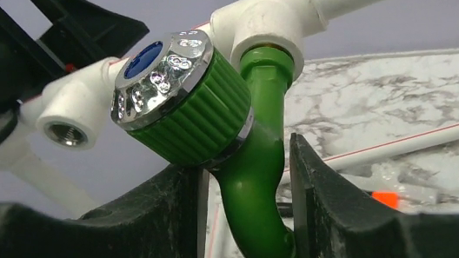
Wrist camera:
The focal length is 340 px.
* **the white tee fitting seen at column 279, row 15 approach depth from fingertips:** 2.4 inches.
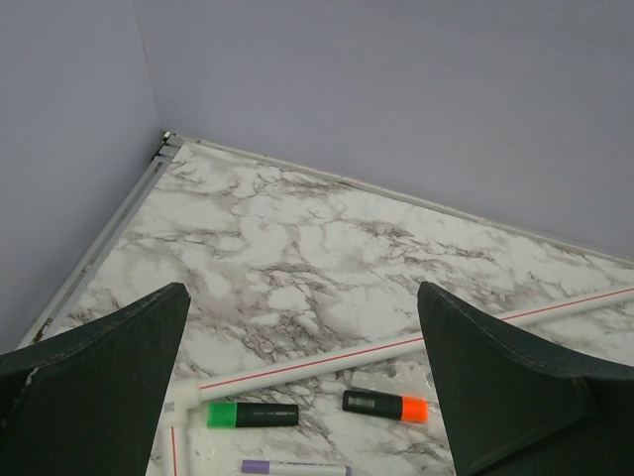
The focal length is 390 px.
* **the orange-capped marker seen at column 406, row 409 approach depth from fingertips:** 2.6 inches.
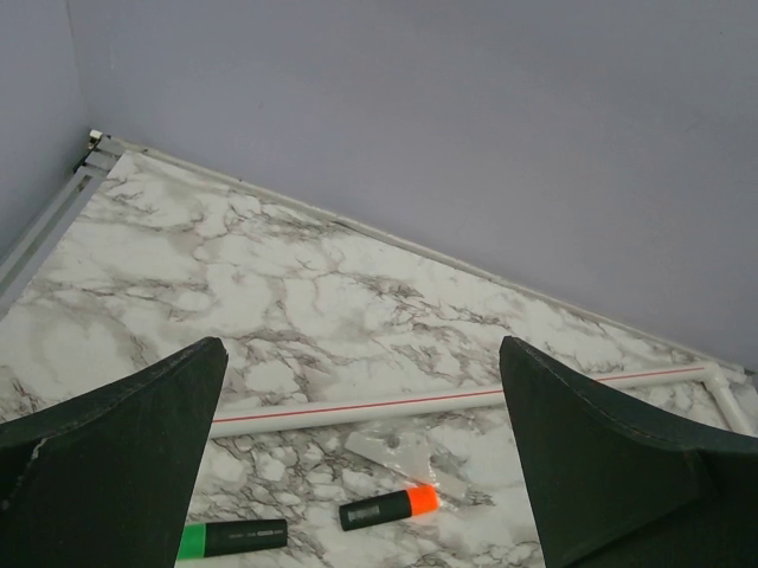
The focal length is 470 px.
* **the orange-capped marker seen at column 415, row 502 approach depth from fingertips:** 2.3 inches.
